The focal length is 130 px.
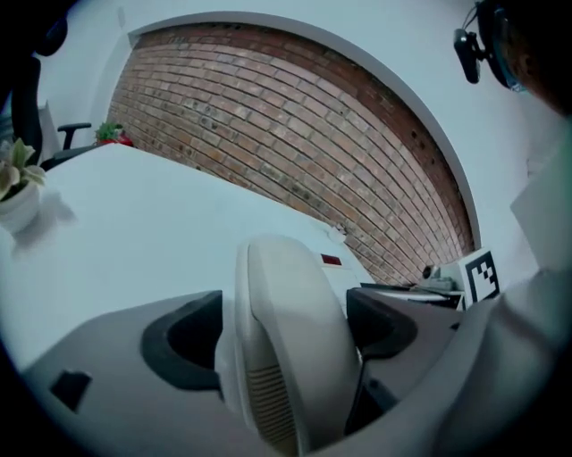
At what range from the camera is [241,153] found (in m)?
0.550

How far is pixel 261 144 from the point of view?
0.528 metres

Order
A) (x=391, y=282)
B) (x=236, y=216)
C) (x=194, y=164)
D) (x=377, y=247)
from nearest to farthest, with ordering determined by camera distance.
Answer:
(x=236, y=216) → (x=194, y=164) → (x=377, y=247) → (x=391, y=282)

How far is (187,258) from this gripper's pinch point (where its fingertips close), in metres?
0.129

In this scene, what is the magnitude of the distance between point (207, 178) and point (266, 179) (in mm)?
328

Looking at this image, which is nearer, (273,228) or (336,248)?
(273,228)

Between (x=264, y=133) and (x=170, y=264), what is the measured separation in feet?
1.944

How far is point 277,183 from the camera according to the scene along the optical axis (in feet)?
1.948

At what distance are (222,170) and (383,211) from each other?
2.711 ft

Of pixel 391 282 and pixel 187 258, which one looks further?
pixel 391 282

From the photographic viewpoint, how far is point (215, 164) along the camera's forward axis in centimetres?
57.7

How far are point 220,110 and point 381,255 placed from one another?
114.7cm

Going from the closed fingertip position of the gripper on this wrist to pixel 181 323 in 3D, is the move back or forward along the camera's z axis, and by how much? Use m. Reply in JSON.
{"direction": "back", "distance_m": 0.068}

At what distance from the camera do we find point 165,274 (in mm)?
106

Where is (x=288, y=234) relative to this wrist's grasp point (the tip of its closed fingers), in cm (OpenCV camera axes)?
(-0.3, -3.7, 20.4)

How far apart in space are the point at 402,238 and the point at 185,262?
94.5 centimetres

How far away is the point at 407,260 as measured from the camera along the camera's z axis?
27.55 inches

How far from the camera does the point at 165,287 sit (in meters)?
0.097

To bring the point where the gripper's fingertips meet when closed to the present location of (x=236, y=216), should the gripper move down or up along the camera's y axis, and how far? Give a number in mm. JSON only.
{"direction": "up", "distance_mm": 75}

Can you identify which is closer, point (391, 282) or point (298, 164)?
point (298, 164)

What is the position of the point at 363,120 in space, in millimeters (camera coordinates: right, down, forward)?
(330, -460, 439)

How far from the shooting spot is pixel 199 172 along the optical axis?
29.5 centimetres

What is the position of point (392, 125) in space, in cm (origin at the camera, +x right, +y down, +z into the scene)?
(48.0, -45.9, 42.3)

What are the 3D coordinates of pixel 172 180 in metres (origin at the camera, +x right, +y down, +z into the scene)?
(-0.224, -0.092, 0.212)

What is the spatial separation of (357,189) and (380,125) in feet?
1.035

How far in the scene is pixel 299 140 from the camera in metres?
0.509

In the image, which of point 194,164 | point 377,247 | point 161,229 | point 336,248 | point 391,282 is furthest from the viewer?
point 391,282
